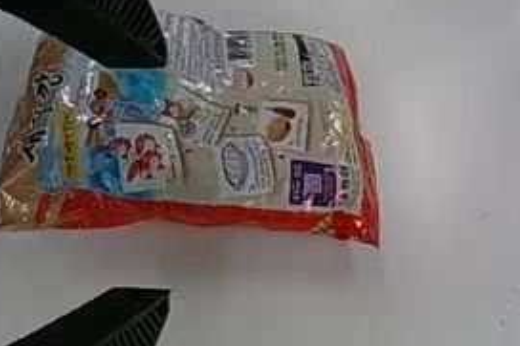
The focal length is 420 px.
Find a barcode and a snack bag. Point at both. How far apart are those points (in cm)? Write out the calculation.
Barcode: pixel (239, 39), depth ≈ 28.5 cm
Snack bag: pixel (215, 140), depth ≈ 23.6 cm
Difference in the image plane ≈ 7.4 cm
Depth difference = 28.5 - 23.6 = 4.9 cm
Distance = √(difference in the image plane² + depth difference²) = √(7.4² + 4.9²) = 8.9 cm
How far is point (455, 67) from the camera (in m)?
0.422
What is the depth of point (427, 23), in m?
0.444
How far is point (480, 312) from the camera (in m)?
0.294
